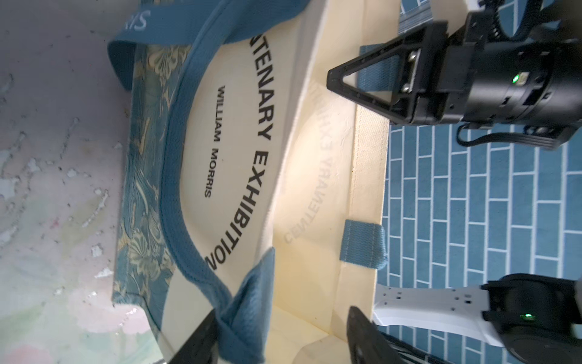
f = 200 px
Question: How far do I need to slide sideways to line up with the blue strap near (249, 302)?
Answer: Roughly 0.5 inches to the left.

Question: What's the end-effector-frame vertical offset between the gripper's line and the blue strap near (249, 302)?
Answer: Roughly 0.7 inches up.

